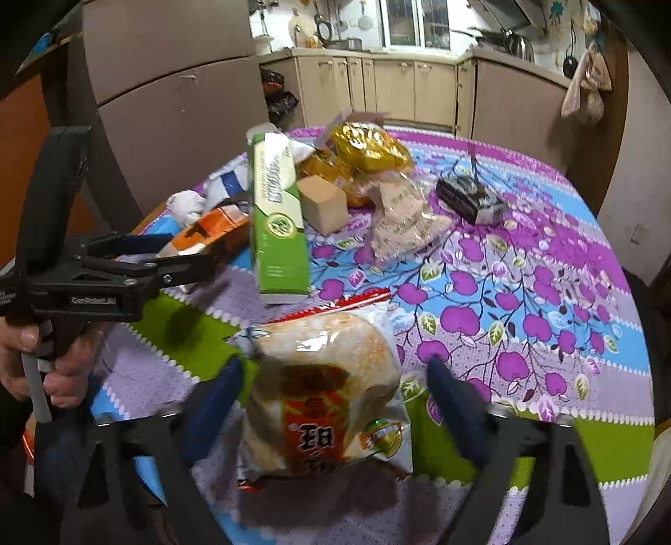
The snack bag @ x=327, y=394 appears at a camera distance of 0.088 metres.
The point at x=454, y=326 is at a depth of 0.146 metres.
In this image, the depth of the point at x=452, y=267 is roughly 0.178 metres.
